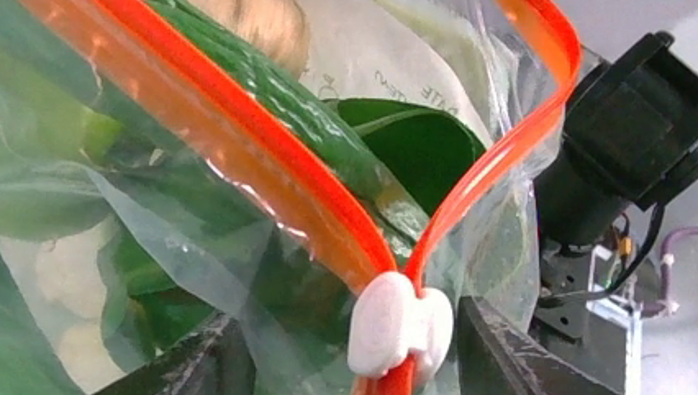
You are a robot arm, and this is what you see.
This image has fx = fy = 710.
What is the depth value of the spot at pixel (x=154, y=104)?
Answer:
Roughly 11.9 centimeters.
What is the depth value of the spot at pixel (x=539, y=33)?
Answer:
Roughly 18.4 centimeters.
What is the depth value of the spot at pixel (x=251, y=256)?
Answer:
Roughly 13.1 centimeters.
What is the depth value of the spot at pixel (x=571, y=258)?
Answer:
Roughly 49.1 centimeters.
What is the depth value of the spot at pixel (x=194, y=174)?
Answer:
Roughly 12.6 centimeters.
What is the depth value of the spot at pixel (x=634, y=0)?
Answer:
Roughly 71.9 centimeters.
